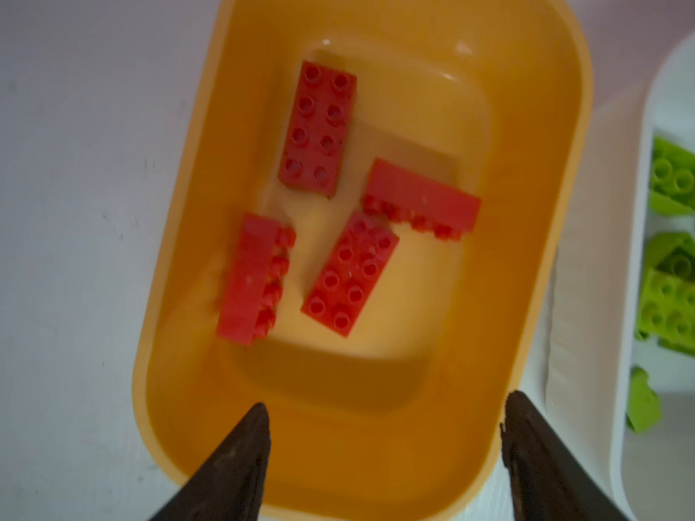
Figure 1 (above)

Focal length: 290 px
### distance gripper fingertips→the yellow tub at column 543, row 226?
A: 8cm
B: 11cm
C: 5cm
B: 11cm

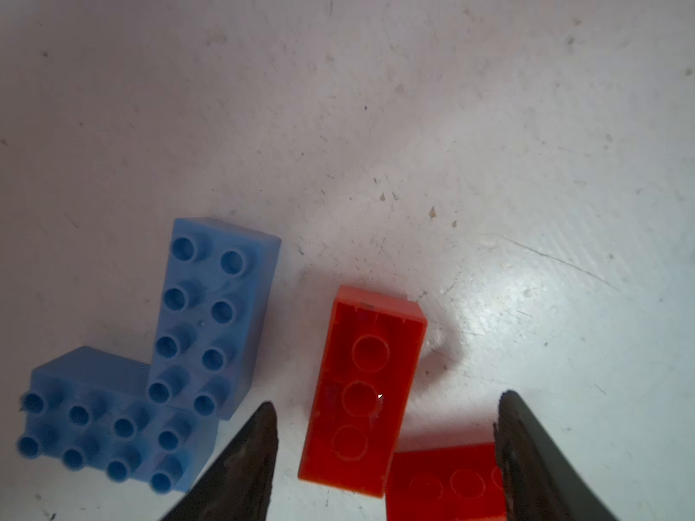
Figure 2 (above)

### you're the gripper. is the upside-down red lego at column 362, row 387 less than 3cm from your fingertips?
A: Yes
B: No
A: Yes

